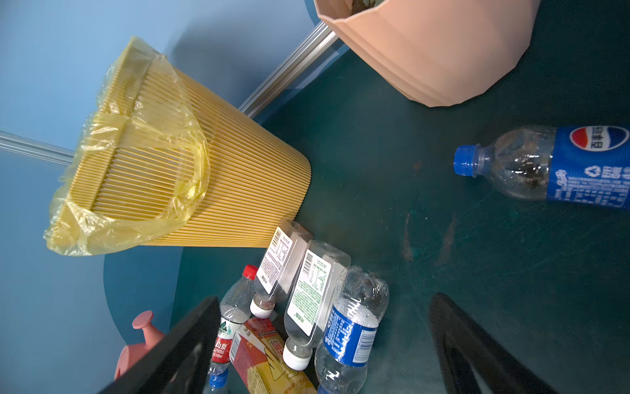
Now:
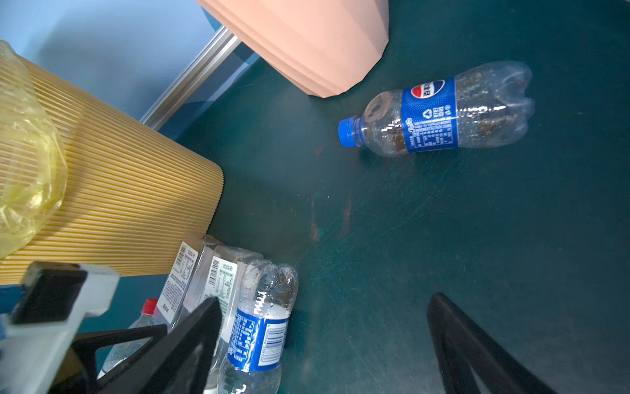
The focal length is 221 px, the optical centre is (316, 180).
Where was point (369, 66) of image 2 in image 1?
[496, 77]
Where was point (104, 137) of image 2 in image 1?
[231, 141]
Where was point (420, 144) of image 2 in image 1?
[569, 198]
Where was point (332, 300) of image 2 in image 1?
[422, 322]
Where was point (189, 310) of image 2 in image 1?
[283, 288]
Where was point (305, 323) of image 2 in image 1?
[390, 331]
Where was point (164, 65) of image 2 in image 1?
[264, 57]
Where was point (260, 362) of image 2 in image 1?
[354, 360]
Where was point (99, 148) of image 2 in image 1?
[229, 150]
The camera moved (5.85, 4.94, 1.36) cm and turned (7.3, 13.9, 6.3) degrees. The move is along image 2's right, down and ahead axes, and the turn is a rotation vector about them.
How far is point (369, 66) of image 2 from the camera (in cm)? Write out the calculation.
In image 1: (496, 77)
Lens distortion: small, but non-square pixels can throw off triangulation
Estimated depth ≈ 28.7 cm
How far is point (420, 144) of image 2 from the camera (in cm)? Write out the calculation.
In image 1: (569, 198)
Lens distortion: small
With the camera's turn undone = (569, 198) rotated by (-7.3, -13.9, -6.3) degrees = (474, 200)
Disparity in y = 200 − 144 = 56 px
Pixels from centre = 200 − 180 = 20 px
Depth = (focal length × move down − pixels from centre × move ahead) ÷ disparity = (221 × 4.94 − 20 × 1.36) ÷ 56 = (1091.74 − 27.2) ÷ 56 = 1064.54 ÷ 56 = 19.0 cm
